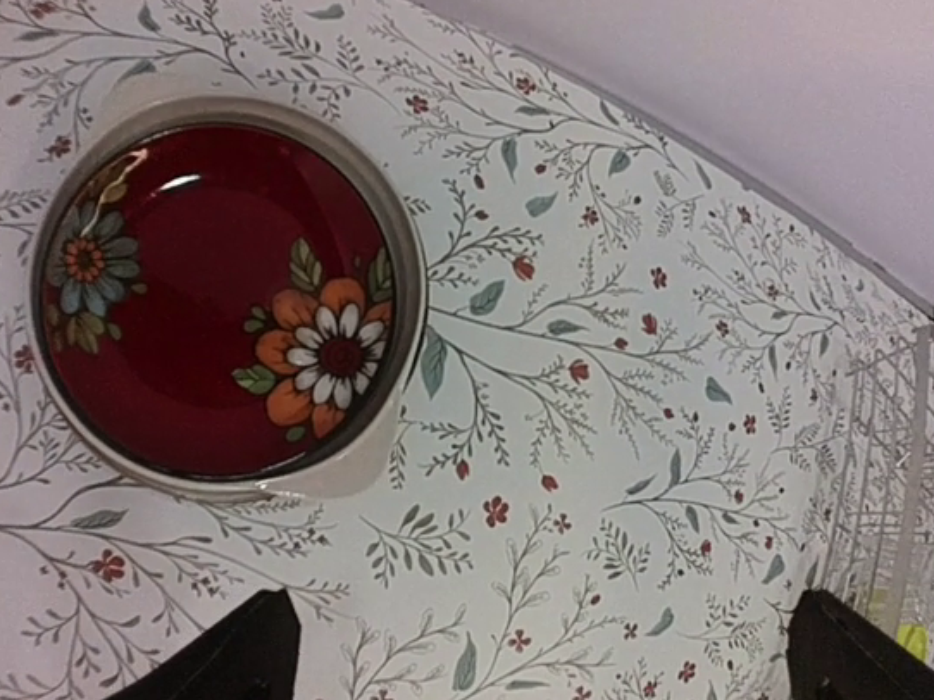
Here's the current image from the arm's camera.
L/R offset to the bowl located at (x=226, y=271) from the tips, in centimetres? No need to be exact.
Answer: 14cm to the left.
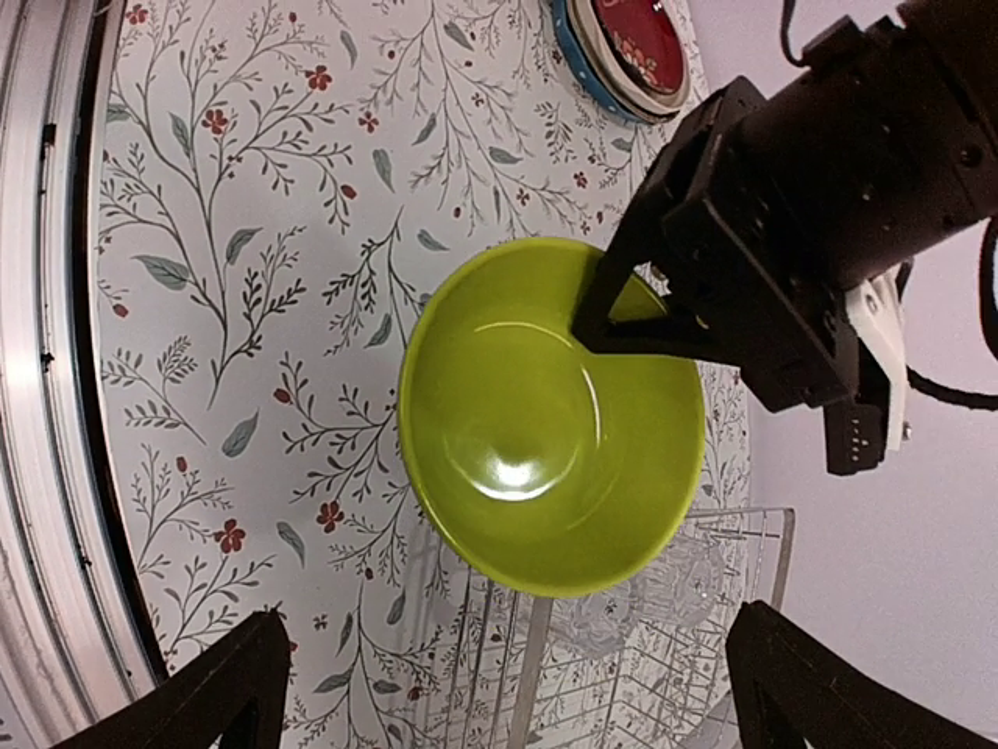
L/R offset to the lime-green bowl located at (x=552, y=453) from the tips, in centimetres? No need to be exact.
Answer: 2cm to the right.
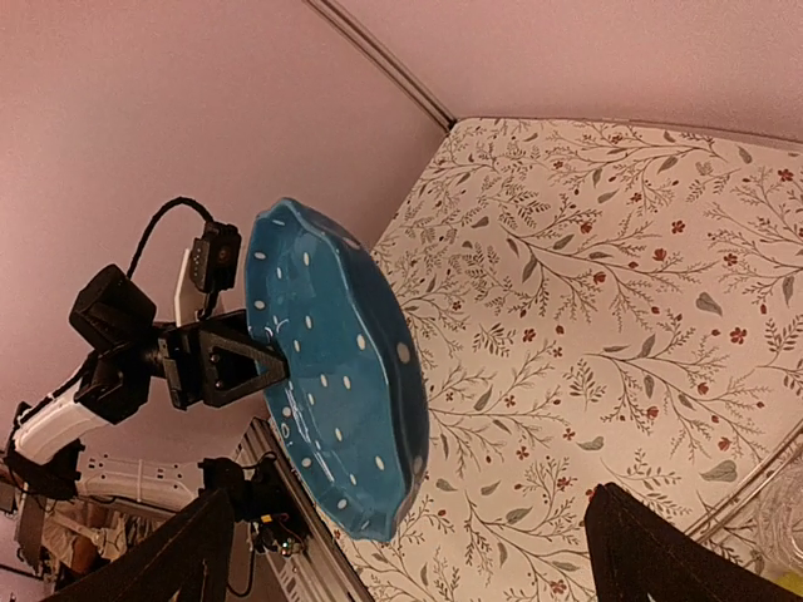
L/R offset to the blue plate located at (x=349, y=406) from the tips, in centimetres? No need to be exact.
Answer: 3cm to the left.
